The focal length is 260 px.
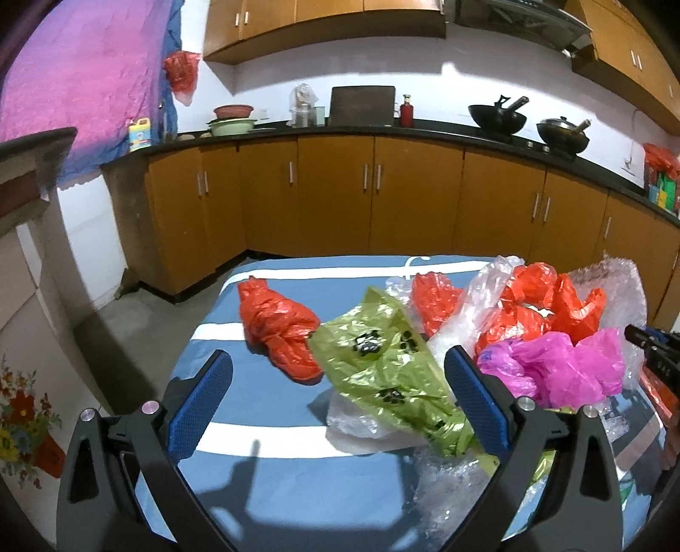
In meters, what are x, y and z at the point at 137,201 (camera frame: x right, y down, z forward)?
(-0.947, -0.352, 0.921)

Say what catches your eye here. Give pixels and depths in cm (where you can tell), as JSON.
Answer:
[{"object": "pink bag", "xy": [560, 364]}, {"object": "blue-and-white striped table", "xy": [276, 488], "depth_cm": 13.4}, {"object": "red bag", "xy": [276, 327], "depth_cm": 22.9}, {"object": "green plastic bag", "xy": [382, 364], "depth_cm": 14.5}]

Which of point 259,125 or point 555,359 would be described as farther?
point 259,125

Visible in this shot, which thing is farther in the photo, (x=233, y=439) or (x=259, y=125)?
(x=259, y=125)

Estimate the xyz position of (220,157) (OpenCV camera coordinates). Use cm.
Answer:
(-62.6, -62.0, 116.9)

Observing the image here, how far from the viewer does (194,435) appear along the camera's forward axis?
0.222 ft

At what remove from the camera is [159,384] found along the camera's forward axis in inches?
29.42

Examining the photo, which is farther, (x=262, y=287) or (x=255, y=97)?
(x=255, y=97)

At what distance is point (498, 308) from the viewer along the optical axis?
191mm

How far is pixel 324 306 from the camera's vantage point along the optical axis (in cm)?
33.1

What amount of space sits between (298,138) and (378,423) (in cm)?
125.4

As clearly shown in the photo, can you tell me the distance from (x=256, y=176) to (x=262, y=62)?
1.149m

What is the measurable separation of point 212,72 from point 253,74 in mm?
340

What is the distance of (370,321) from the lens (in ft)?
0.506

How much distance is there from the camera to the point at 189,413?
0.067 metres

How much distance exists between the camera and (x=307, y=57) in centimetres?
136.3

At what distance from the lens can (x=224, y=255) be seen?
1.388m

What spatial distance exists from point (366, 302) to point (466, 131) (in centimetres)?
157.4
